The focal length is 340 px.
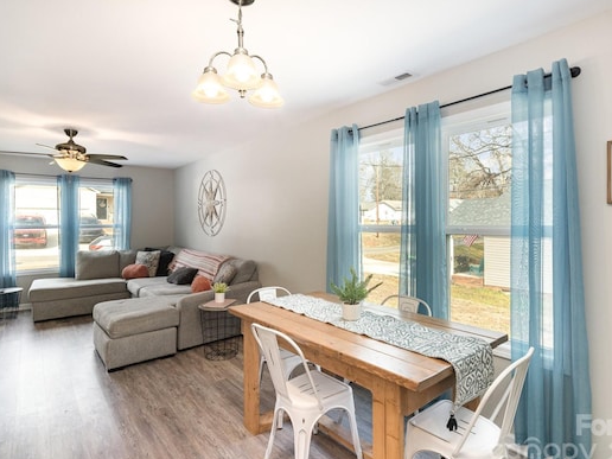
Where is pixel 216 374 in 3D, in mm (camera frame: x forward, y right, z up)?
(3256, -841, -1373)

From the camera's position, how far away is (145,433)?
2.36 metres

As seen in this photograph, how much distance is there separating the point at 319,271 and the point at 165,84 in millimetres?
2167

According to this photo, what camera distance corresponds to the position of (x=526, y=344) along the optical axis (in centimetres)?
197

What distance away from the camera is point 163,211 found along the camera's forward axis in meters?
7.02

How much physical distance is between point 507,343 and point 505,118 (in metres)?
1.49

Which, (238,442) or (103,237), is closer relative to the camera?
(238,442)

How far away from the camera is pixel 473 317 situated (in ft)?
7.88

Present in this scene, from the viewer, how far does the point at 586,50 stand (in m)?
1.80

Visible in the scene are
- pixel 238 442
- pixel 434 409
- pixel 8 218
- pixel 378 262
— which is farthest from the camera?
pixel 8 218

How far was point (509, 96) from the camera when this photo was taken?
212 centimetres

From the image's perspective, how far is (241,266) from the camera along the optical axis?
4.36m

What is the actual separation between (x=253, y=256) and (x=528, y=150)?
346cm

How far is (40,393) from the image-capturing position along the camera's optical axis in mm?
2941

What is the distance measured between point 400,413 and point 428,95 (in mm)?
2197

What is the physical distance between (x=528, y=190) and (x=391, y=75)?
50.8 inches

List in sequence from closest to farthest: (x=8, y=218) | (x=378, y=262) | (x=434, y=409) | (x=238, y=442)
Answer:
(x=434, y=409) → (x=238, y=442) → (x=378, y=262) → (x=8, y=218)

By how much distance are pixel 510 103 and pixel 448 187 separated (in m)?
0.67

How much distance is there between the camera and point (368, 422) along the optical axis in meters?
2.46

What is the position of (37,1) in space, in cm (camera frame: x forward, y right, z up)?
(176, -134, 114)

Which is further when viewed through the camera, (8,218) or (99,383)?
(8,218)

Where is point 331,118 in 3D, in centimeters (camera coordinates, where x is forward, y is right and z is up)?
(340, 26, 112)

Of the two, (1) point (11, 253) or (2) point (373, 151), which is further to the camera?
(1) point (11, 253)
